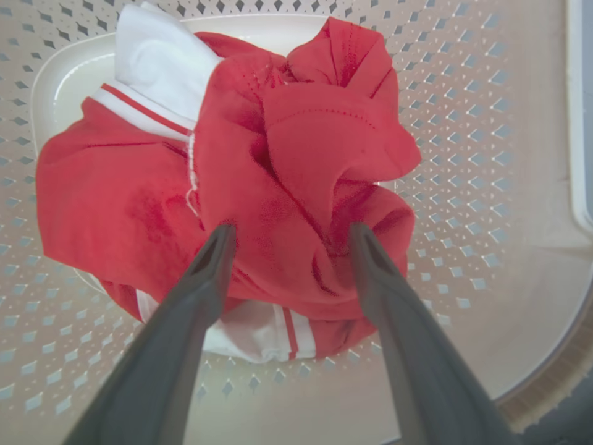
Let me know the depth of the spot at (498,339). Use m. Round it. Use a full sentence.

The spot at (498,339) sits 0.14 m from the camera.

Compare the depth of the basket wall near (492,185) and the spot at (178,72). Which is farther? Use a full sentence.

When the basket wall near (492,185) and the spot at (178,72) are compared by camera distance, the farther is the basket wall near (492,185).

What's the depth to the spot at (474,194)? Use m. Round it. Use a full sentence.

The spot at (474,194) sits 0.18 m from the camera.

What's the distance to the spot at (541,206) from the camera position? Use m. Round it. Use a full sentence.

Measured from the camera, the spot at (541,206) is 0.14 m away.

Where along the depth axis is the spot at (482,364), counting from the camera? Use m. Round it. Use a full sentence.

The distance between the lens and the spot at (482,364) is 0.14 m.

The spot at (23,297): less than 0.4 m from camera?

yes

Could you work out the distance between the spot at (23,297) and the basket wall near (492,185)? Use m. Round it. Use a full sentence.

As the crow flies, the spot at (23,297) to the basket wall near (492,185) is 0.28 m.

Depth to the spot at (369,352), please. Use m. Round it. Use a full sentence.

Looking through the camera, the spot at (369,352) is about 0.15 m away.

